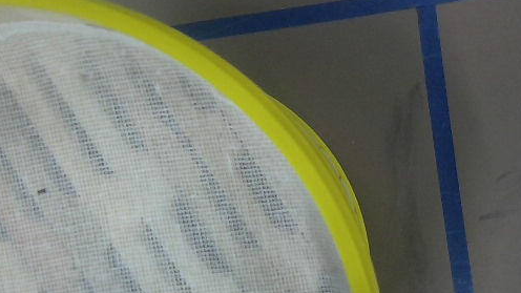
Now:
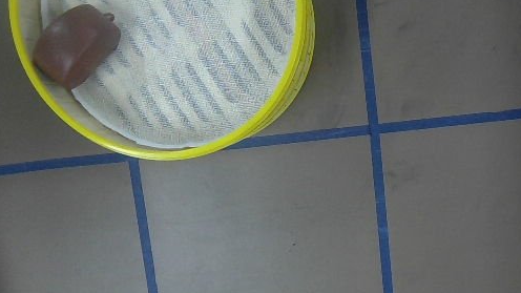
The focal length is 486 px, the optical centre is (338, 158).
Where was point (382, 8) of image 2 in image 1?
[497, 230]
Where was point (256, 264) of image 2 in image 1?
out of view
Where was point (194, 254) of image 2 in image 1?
out of view
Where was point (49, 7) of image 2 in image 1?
out of view
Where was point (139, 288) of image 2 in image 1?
out of view
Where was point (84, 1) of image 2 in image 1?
out of view
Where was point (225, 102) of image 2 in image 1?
out of view
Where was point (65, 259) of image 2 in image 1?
out of view
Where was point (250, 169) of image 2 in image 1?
out of view
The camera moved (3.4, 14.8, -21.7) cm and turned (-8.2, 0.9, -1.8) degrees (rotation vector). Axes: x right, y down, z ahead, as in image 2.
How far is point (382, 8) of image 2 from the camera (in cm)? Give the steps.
In image 1: (497, 230)
Lens distortion: small
With the camera's turn undone = (497, 230) rotated by (8.2, -0.9, 1.8) degrees = (486, 164)
Shift in y = 164 - 8 = 156 px
Pixels from centre = 164 - 158 = 6 px
Depth = (focal length · move down - pixels from centre · move ahead) / shift = (486 · 14.8 - 6 · (-21.7)) / 156 = (7192.8 - (-130.2)) / 156 = 7323 / 156 = 46.9 cm
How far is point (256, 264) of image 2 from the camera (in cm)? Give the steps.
In image 1: out of view, so can't triangulate
Depth ≈ 50.4 cm
